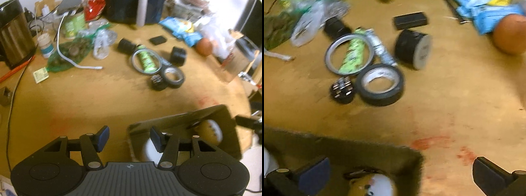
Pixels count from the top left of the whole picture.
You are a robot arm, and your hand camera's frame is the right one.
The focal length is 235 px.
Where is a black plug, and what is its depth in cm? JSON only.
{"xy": [342, 90], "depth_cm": 33.5}
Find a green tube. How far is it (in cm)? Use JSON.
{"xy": [349, 53], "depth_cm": 38.8}
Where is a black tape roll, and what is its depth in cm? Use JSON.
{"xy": [380, 84], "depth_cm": 36.4}
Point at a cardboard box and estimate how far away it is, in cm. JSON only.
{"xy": [330, 140], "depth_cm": 23.1}
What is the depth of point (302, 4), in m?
0.486
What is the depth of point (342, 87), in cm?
33.7
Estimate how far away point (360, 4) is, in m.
0.529
